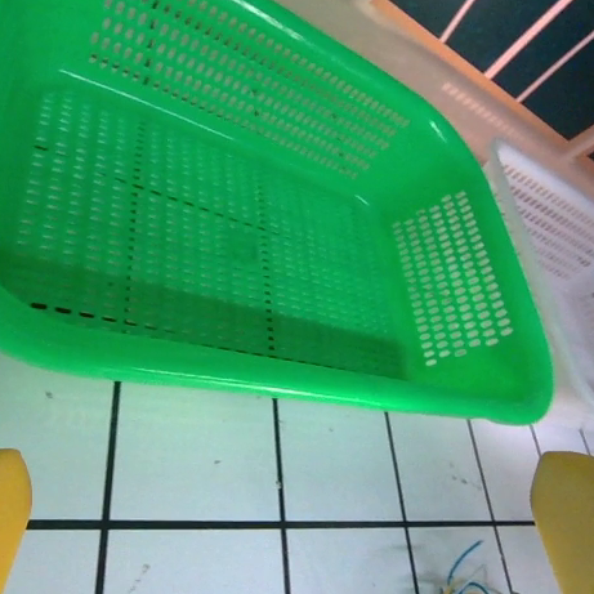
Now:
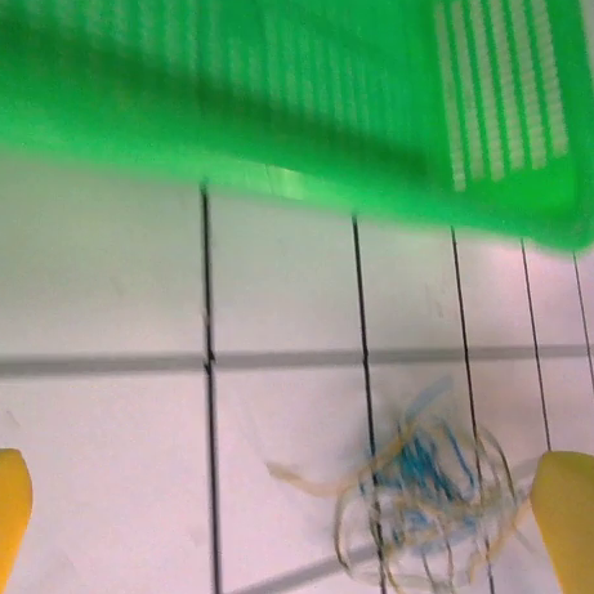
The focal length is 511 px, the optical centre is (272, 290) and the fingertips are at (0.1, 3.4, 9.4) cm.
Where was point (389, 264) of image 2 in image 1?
[417, 446]
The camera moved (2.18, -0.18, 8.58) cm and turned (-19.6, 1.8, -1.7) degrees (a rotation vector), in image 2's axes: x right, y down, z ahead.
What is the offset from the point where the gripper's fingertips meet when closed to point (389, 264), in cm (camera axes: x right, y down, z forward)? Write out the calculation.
Same point in image 1: (417, 446)
Lens distortion: small
With the camera's turn undone = (417, 446) rotated by (19.6, -1.8, 1.7) degrees = (392, 270)
Shift in y = 270 - 264 = 6 px, too small to triangulate
Estimated depth: about 31.0 cm
Right of the camera = (x - centre x) * depth / focal length = (389 - 272) * 31.0 / 511 = 7.1 cm
Down from the camera = (y - centre y) * depth / focal length = (264 - 290) * 31.0 / 511 = -1.6 cm
Offset = (right, down, depth) - fingertips = (7.1, -1.6, 31.0) - (0.1, 3.4, 9.4) = (7.0, -5.0, 21.6) cm
Between the fingers? no
